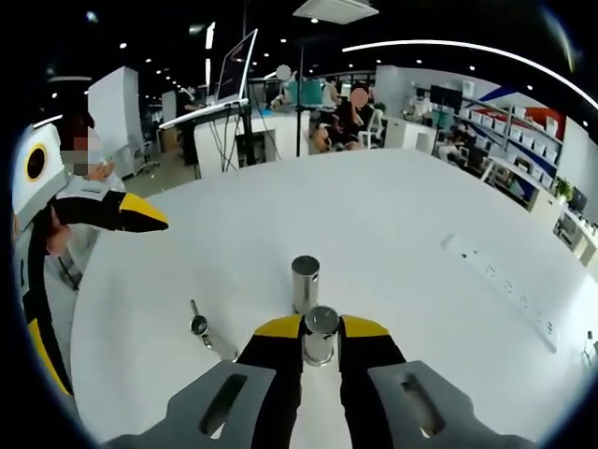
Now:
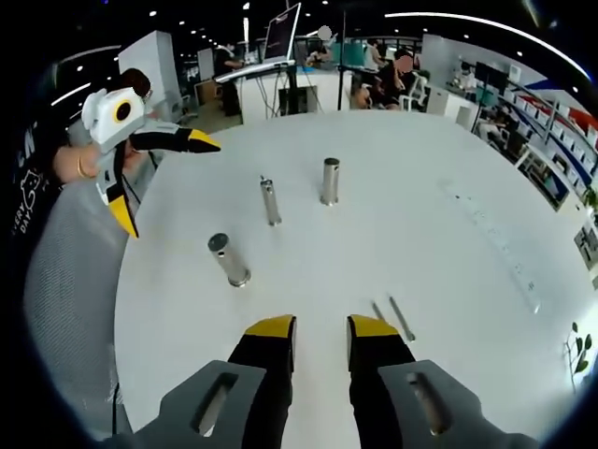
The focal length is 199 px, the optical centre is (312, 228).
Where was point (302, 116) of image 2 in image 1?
[260, 167]
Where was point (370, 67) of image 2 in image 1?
[328, 105]
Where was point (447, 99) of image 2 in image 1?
[404, 129]
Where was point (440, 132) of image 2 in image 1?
[416, 168]
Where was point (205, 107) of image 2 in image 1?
[166, 154]
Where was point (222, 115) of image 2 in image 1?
[182, 164]
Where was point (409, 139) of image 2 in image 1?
[388, 185]
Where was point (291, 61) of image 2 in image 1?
[244, 100]
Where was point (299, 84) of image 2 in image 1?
[254, 129]
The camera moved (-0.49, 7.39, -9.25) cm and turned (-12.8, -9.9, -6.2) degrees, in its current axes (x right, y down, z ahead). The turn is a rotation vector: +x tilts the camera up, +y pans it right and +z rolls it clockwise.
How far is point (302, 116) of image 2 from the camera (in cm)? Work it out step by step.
Match in image 1: (260, 167)
Lens distortion: too large to triangulate
Depth by eye ≈ 53.4 cm
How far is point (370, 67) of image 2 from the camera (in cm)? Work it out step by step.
Match in image 1: (328, 105)
Lens distortion: too large to triangulate
Depth by eye ≈ 125.8 cm
